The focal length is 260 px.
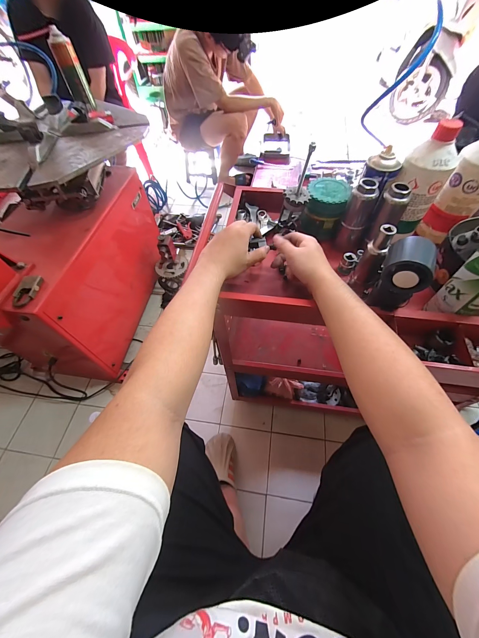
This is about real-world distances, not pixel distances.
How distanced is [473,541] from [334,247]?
54.1 cm

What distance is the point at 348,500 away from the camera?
1.466 feet

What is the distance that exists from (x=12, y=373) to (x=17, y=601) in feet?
4.803

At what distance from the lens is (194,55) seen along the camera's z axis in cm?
139.9

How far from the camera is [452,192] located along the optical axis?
1.686 ft

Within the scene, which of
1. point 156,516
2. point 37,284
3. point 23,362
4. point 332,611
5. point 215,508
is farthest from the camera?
point 23,362

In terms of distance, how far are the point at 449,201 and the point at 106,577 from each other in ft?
2.447

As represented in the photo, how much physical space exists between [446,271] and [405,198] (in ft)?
0.522

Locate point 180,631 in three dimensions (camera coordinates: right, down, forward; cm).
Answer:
(-5.6, 29.4, 24.1)

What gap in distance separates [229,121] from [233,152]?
160 millimetres

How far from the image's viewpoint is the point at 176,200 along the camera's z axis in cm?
203.3

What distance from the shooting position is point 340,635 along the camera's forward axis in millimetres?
272

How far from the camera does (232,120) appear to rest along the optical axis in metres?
1.554

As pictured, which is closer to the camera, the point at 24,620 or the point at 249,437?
the point at 24,620

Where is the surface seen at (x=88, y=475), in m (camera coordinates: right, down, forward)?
(-0.107, 0.111, 0.181)

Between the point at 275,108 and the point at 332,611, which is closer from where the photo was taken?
the point at 332,611

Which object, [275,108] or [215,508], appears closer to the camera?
[215,508]

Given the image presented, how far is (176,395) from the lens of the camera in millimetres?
254

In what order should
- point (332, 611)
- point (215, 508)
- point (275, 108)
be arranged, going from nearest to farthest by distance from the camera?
point (332, 611) < point (215, 508) < point (275, 108)

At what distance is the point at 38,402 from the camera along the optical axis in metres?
1.137

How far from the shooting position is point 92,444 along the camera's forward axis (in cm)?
20.1

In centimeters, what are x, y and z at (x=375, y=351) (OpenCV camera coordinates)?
(16.9, 4.1, 31.9)

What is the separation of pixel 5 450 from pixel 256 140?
248.9cm
